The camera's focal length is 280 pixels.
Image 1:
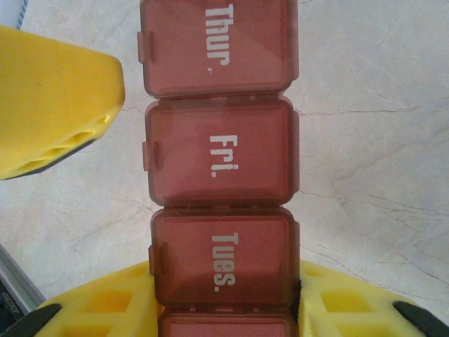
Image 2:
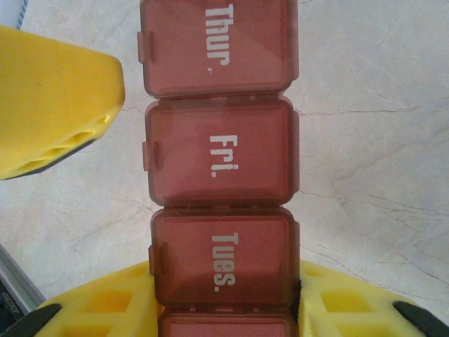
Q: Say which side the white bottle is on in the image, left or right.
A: Left
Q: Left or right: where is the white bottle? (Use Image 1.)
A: Left
